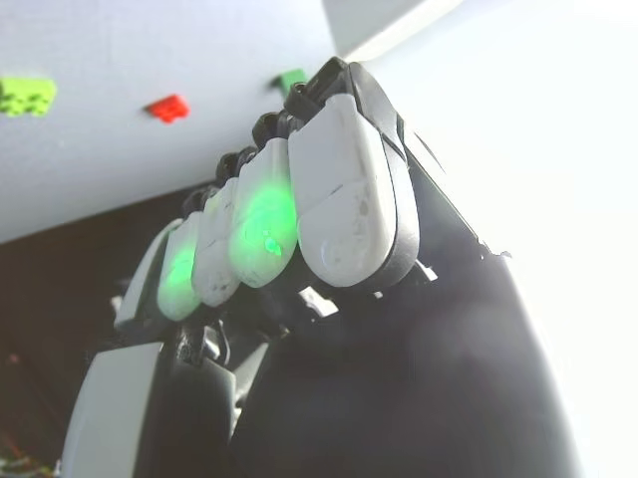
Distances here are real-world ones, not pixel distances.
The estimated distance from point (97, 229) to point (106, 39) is 21.9 in.
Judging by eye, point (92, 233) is 26.5 in from the camera.
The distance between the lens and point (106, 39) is 9.6 in.
